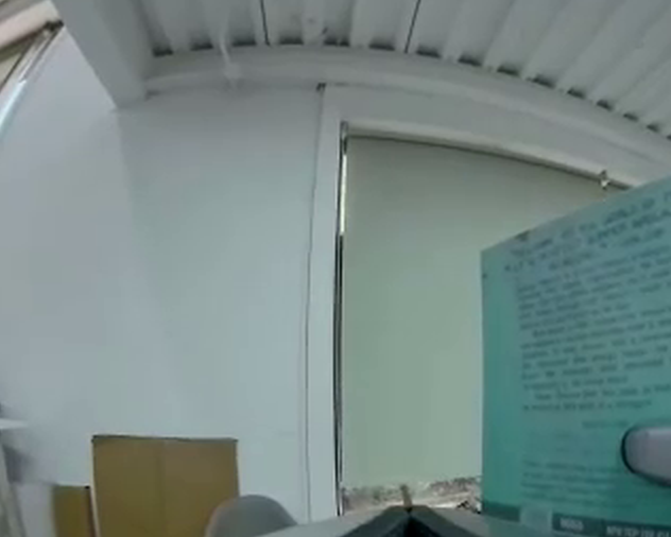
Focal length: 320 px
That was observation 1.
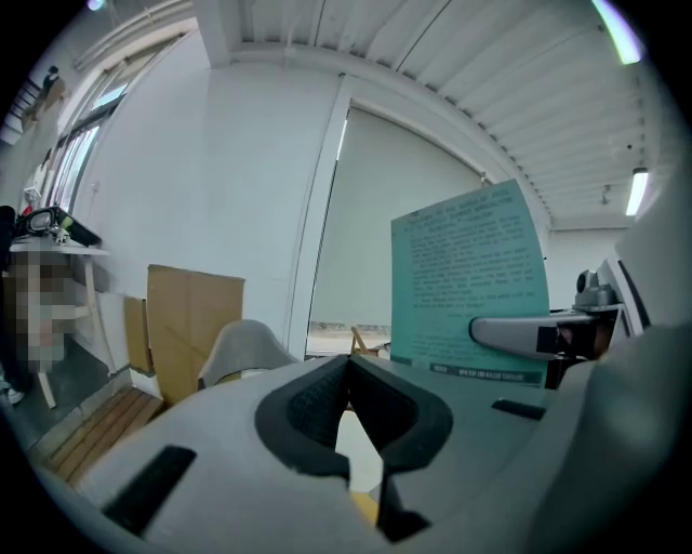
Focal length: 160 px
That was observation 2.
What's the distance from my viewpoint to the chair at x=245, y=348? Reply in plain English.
The camera is separated from the chair at x=245, y=348 by 0.76 m.
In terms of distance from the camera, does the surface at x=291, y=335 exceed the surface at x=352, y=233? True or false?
False
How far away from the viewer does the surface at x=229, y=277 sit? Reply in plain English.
The surface at x=229, y=277 is at a depth of 0.77 m.
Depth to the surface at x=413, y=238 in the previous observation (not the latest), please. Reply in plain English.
The depth of the surface at x=413, y=238 in the previous observation (not the latest) is 1.62 m.
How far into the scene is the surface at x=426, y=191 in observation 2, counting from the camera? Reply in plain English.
The estimated depth of the surface at x=426, y=191 in observation 2 from the camera is 1.28 m.
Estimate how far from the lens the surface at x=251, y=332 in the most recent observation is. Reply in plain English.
The surface at x=251, y=332 in the most recent observation has a depth from the camera of 0.79 m.
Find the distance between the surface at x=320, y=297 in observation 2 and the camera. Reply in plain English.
Along the camera's viewing axis, the surface at x=320, y=297 in observation 2 is 1.11 m out.
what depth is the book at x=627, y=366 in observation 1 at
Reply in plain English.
Seen from the camera, the book at x=627, y=366 in observation 1 lies at a depth of 0.12 m.
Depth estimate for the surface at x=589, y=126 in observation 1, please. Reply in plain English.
Measured from the camera, the surface at x=589, y=126 in observation 1 is 1.64 m away.
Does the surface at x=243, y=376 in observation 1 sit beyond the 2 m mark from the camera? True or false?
False
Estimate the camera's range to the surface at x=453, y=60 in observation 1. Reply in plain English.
The surface at x=453, y=60 in observation 1 has a depth from the camera of 1.69 m.
